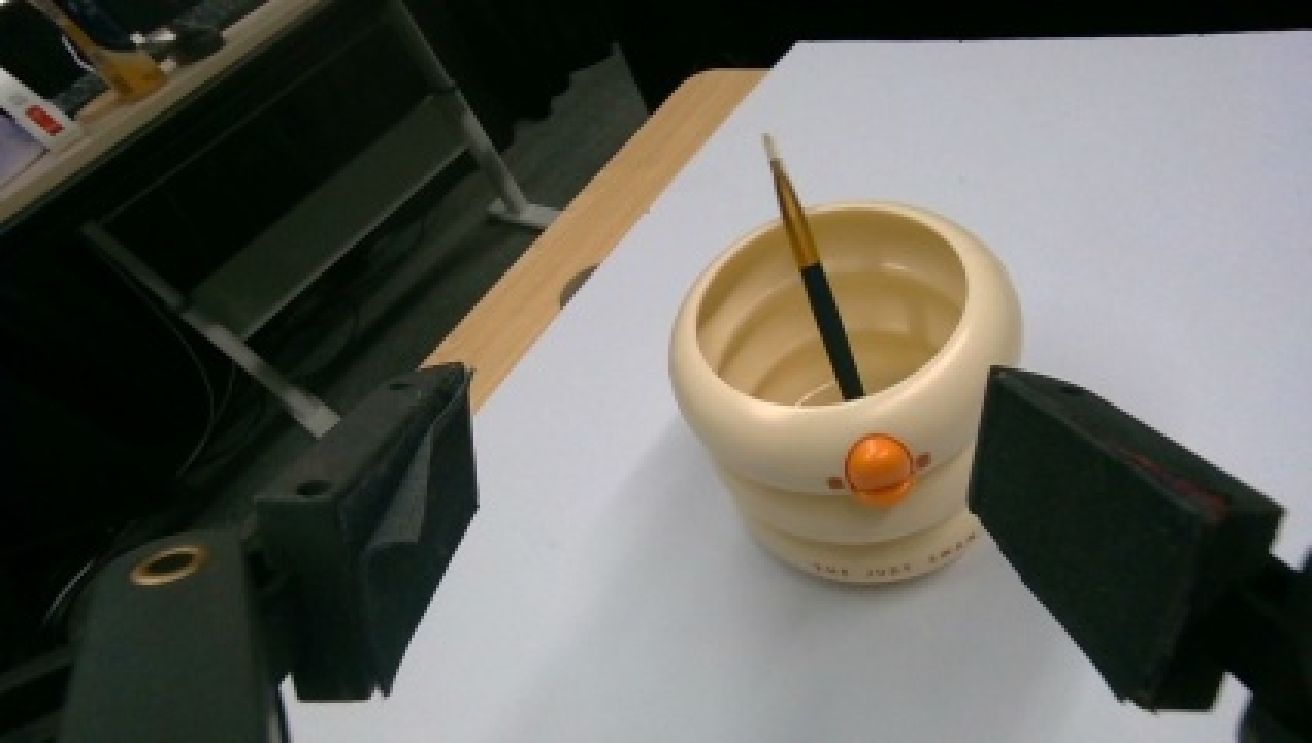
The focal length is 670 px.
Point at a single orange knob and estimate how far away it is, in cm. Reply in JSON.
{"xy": [880, 462], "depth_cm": 16.7}
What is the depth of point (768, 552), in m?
0.260
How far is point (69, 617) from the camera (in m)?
1.447
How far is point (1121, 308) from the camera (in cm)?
27.1
